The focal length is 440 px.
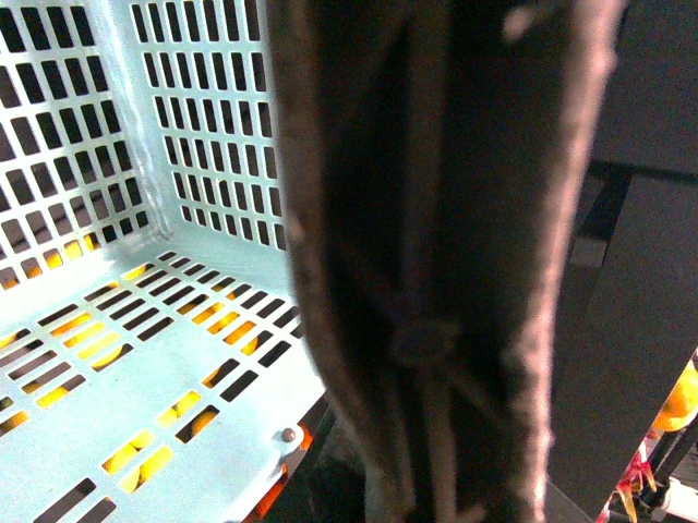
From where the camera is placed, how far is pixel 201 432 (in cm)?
20.3

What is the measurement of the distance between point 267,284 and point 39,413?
141 mm

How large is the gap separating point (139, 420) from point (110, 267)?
0.146 metres

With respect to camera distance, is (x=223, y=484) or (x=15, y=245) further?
(x=15, y=245)

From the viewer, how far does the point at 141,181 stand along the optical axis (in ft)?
1.074

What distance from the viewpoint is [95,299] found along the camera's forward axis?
0.951 ft

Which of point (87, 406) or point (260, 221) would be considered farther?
point (260, 221)

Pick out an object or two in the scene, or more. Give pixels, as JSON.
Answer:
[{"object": "ribbed brown plastic swing handle", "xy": [437, 272]}]

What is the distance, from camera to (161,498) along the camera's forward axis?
0.587 ft

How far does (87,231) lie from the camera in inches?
11.94

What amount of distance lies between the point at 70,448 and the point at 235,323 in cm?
10.2

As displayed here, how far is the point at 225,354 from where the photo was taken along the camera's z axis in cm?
24.5

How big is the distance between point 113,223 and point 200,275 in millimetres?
79

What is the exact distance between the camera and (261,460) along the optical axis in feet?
0.622

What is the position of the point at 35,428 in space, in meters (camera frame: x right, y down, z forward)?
(-0.151, 0.078, 0.208)

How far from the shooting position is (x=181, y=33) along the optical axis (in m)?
0.263

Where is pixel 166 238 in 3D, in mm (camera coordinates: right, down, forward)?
(-143, -23, 340)
